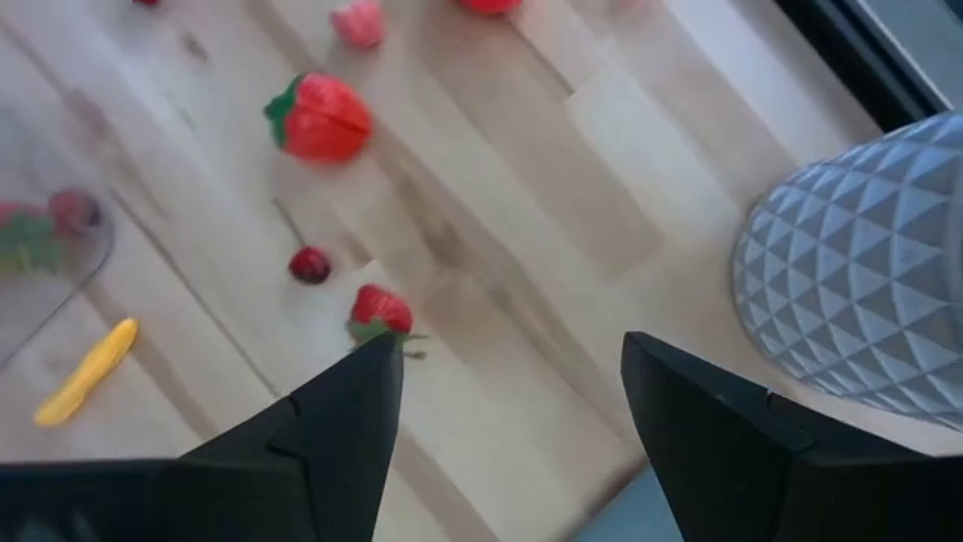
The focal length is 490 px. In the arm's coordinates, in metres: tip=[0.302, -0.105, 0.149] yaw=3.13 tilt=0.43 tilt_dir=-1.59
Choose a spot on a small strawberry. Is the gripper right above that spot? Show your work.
Small strawberry: pixel (378, 310)
Where the gripper would land: (496, 324)
Offset right in the image: about -0.059 m
Offset up in the image: about 0.007 m
Image right, in the arm's axes = (cos(yaw), sin(yaw)) = (cos(3.13), sin(3.13)) = (-1.000, 0.012)
Image up, in the arm's axes = (-sin(yaw), cos(yaw)) = (-0.012, -1.000)
Move = offset right * image right + offset up * image up = -0.059 * (-1.000, 0.012) + 0.007 * (-0.012, -1.000) = (0.059, -0.008) m
New position = tip + move = (0.302, -0.105) + (0.059, -0.008) = (0.361, -0.113) m
Length of the move = sqrt(0.059^2 + (-0.008)^2) = 0.060 m
Lined up (within 0.02 m)? 0.060 >= 0.02, so no
